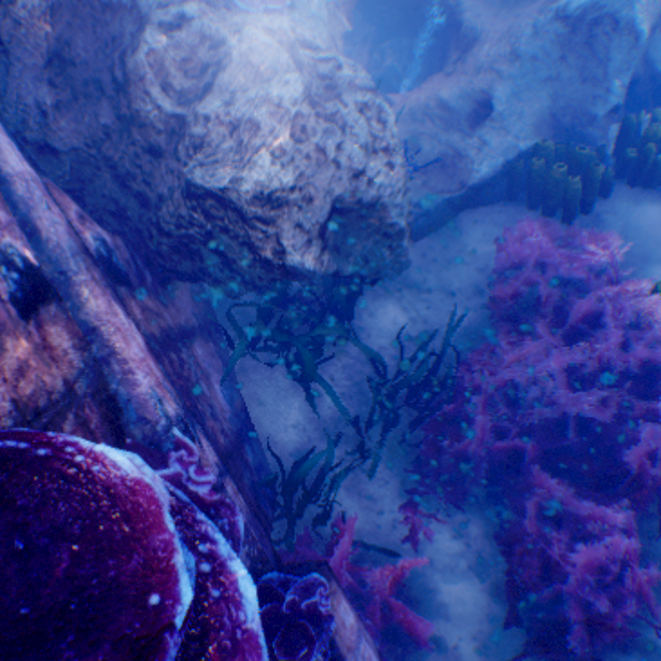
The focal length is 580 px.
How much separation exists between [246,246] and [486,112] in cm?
436

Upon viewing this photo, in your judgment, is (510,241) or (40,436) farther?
(510,241)

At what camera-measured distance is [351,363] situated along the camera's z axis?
631 centimetres

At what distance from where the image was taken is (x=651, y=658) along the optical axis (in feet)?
14.9

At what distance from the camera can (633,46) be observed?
719 cm

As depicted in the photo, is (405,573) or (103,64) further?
(405,573)

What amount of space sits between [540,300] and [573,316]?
0.36 meters

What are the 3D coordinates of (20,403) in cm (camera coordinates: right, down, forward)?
(-150, 35, 258)

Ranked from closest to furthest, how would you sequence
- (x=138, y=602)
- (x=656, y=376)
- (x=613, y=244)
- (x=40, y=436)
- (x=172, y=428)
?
(x=138, y=602)
(x=40, y=436)
(x=172, y=428)
(x=656, y=376)
(x=613, y=244)

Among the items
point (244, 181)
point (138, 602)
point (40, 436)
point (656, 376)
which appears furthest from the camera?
point (656, 376)

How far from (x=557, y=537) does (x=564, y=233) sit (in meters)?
3.20

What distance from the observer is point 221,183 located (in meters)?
3.72

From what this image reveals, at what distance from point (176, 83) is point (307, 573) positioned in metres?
3.45

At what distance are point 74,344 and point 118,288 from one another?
0.83 m

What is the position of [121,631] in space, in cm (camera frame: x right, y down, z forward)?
(-59, 86, 150)

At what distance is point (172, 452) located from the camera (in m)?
3.33

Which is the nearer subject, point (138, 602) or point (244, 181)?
point (138, 602)

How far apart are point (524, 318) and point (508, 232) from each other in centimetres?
113

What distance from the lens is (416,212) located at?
690cm

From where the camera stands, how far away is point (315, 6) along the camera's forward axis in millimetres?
6711

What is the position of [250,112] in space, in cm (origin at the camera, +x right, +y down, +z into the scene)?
(-54, -138, 384)

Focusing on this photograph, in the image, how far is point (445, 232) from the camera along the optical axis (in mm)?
7115

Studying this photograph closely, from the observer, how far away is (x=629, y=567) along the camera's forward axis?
184 inches
